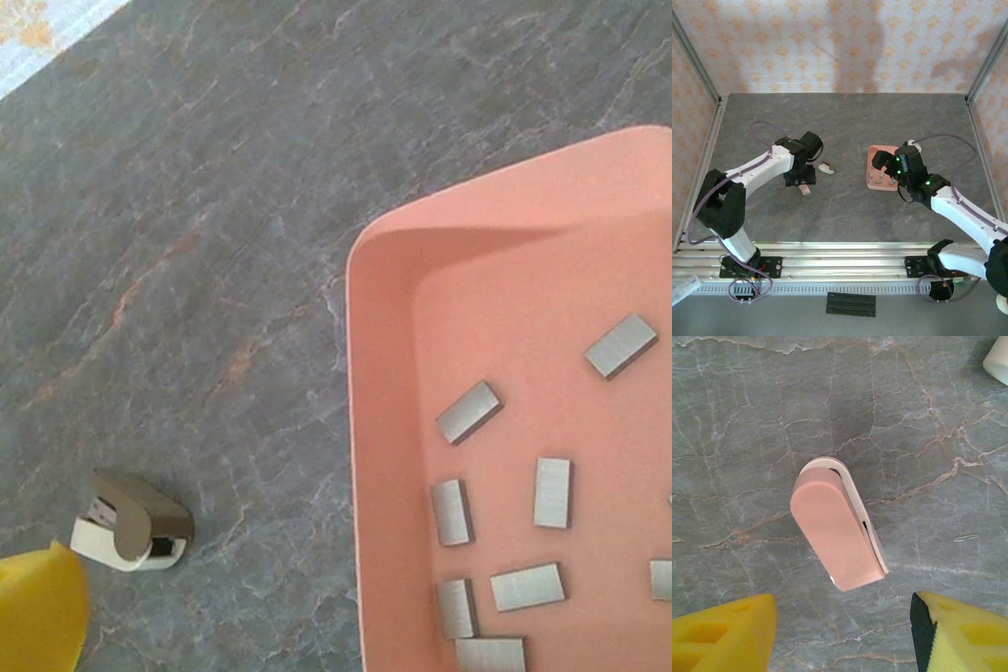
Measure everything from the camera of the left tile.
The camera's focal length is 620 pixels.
Q1. right shift needed to reach the staples seen at column 554, row 493? Write 1 for yes and 0 for no.
A1. 1

Q2. What's the approach-axis offset to the staples seen at column 554, row 493 from the fingertips (cm)? Just the number.
A2. 10.5

Q3. Would the tool's pointing direction hit within 4.2 centimeters of the pink tray seen at column 380, row 450? Write 1 for yes and 0 for no.
A3. 0

Q4. How far off is the pink tray seen at column 380, row 450 from whoever took this picture (cm)? Just the number.
A4. 23.0

